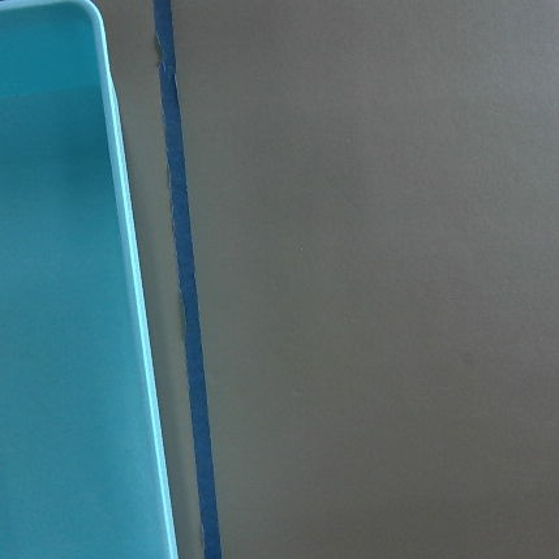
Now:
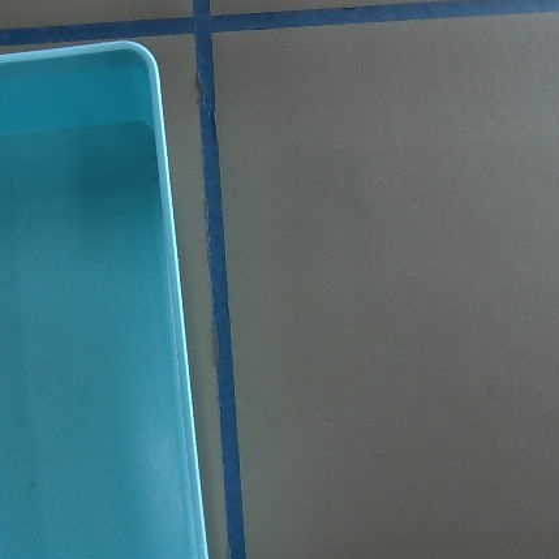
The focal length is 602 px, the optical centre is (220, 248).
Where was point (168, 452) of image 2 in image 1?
[136, 429]
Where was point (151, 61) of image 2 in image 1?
[96, 15]
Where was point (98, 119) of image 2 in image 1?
[51, 84]
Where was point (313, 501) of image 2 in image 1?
[286, 474]
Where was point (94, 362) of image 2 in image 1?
[56, 339]
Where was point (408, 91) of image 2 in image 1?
[376, 49]
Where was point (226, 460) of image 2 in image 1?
[196, 435]
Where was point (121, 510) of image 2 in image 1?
[89, 489]
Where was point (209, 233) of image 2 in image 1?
[172, 202]
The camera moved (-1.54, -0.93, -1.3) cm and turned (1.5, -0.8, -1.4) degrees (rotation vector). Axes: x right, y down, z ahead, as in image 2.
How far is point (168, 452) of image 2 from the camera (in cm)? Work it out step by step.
Match in image 1: (136, 429)
Lens distortion: small
With the camera's turn undone = (136, 429) rotated by (-1.5, 0.8, 1.4) degrees = (139, 444)
Parallax in x = 139 − 168 = -29 px
Pixels from centre = 139 − 220 = -81 px
Depth = (focal length × move right − pixels from centre × move ahead) / parallax = (602 × (-1.54) − (-81) × (-1.3)) / (-29) = (-927.08 − 105.3) / (-29) = -1032.38 / (-29) = 35.6 cm
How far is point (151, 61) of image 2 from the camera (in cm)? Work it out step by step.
Match in image 1: (96, 15)
Lens distortion: small
With the camera's turn undone = (96, 15) rotated by (-1.5, 0.8, 1.4) degrees = (111, 31)
Parallax in x = 111 − 151 = -40 px
Pixels from centre = 111 − 220 = -109 px
Depth = (focal length × move right − pixels from centre × move ahead) / parallax = (602 × (-1.54) − (-109) × (-1.3)) / (-40) = (-927.08 − 141.7) / (-40) = -1068.78 / (-40) = 26.7 cm
